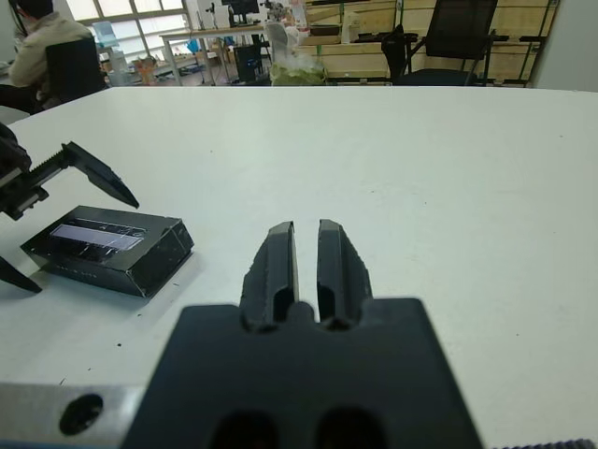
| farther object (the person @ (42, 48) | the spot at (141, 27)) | spot at (141, 27) |
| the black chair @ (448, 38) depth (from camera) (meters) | 1.95 |
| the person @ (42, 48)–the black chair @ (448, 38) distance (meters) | 2.71 |
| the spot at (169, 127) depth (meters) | 0.49 |
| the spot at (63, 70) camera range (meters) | 1.79 |
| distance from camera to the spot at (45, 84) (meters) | 1.86 |
